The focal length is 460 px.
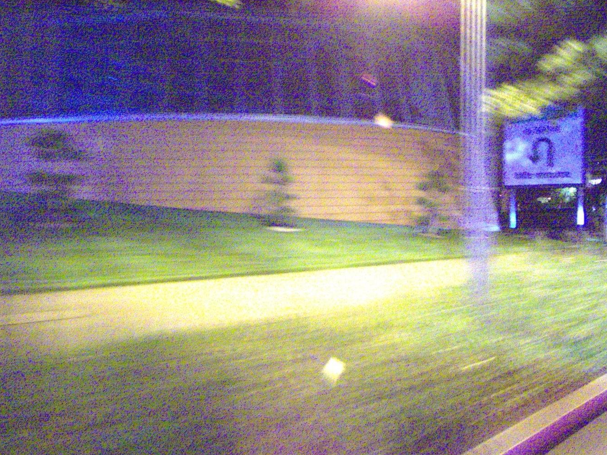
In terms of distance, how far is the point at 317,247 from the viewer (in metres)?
11.8

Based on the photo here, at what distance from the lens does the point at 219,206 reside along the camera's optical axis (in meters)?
17.3

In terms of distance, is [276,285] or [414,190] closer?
[276,285]

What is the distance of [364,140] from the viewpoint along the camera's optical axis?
19.0 meters

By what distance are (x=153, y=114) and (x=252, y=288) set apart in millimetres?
12836

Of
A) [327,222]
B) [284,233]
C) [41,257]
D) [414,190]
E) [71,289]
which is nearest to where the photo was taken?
[71,289]

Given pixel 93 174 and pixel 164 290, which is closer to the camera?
pixel 164 290

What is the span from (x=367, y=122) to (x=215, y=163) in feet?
21.4

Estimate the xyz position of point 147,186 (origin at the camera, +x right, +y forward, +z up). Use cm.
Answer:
(-579, 1749, 147)

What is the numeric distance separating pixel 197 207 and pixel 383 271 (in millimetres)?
9621

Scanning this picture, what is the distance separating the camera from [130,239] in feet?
34.7

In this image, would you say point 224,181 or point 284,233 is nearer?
point 284,233

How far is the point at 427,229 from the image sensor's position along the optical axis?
55.8ft

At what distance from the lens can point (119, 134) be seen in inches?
707

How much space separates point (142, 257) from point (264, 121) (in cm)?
1011

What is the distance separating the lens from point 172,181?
17479mm

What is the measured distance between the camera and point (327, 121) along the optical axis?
732 inches

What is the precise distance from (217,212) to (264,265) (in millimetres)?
7379

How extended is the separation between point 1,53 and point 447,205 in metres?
19.6

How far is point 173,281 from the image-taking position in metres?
7.87

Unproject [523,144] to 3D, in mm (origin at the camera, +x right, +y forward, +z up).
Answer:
(10777, 21438, 3910)

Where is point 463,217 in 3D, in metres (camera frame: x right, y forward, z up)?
(7.50, 20.75, 0.46)

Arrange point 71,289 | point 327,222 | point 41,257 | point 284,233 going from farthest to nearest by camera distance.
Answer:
point 327,222 → point 284,233 → point 41,257 → point 71,289
